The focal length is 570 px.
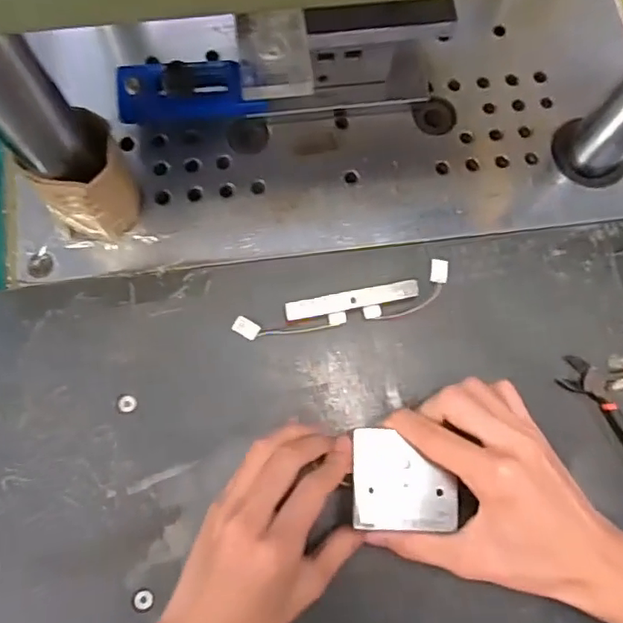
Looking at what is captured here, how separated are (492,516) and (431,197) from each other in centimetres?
24.6

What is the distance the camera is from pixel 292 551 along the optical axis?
32.5 cm

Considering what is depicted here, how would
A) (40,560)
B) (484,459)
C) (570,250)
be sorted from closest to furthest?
(484,459)
(40,560)
(570,250)

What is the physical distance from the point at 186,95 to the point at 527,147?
0.913 feet

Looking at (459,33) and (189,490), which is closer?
(189,490)

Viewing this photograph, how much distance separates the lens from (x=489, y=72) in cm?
48.9

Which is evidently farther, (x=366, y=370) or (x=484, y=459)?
(x=366, y=370)

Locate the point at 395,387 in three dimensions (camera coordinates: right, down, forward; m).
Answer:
(0.061, 0.056, 0.419)

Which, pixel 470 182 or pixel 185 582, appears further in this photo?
pixel 470 182

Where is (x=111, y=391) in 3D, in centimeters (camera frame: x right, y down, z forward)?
(-14.5, 5.8, 41.4)

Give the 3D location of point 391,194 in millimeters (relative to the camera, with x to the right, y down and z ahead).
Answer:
(64, -93, 454)

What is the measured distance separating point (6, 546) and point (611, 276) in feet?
1.577

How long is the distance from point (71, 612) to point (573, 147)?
50.3 centimetres

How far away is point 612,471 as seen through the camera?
1.349ft

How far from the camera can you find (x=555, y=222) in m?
0.456

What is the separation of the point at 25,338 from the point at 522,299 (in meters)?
0.371

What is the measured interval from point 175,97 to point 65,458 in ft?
0.915

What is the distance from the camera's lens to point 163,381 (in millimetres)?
416

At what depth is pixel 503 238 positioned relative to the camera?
45.0 centimetres

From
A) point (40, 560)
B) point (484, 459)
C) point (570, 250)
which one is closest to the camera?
point (484, 459)

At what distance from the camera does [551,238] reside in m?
0.450

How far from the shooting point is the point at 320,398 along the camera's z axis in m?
0.419

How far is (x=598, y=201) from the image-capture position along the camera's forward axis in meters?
0.457
